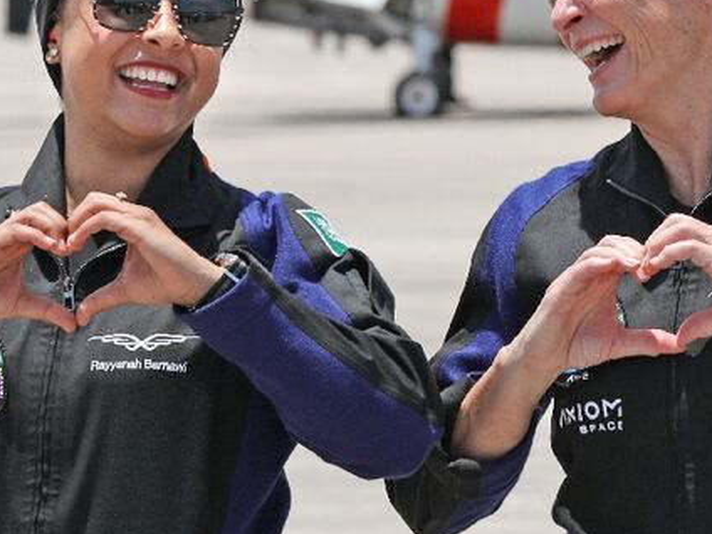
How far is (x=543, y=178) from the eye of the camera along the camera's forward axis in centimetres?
602

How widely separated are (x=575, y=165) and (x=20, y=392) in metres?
0.99

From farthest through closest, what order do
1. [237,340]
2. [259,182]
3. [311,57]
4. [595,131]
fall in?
[311,57] → [595,131] → [259,182] → [237,340]

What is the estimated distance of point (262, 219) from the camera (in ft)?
18.7

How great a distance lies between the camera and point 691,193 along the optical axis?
572cm

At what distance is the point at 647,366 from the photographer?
5.55 metres

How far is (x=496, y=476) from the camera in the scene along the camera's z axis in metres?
5.81

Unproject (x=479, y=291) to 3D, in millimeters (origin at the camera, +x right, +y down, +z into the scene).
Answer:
(158, 31, 5980)

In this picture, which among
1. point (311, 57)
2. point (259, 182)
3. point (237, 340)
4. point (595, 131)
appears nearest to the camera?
point (237, 340)

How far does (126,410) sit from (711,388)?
696 mm

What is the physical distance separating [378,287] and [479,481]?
275 mm

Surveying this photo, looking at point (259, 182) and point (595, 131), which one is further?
point (595, 131)

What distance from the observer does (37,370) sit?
5.46 m

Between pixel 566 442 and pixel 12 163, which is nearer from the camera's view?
pixel 566 442

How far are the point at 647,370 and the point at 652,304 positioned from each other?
85 millimetres

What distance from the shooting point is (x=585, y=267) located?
5265 mm

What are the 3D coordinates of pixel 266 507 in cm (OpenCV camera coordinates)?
(-11, 29, 568)

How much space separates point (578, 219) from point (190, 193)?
505 mm

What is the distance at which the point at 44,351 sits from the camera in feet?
18.0

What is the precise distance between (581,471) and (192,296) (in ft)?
2.41

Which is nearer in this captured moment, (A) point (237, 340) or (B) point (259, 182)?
(A) point (237, 340)

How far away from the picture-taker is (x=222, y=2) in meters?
5.54

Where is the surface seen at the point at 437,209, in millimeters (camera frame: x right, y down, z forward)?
(475, -338, 27188)
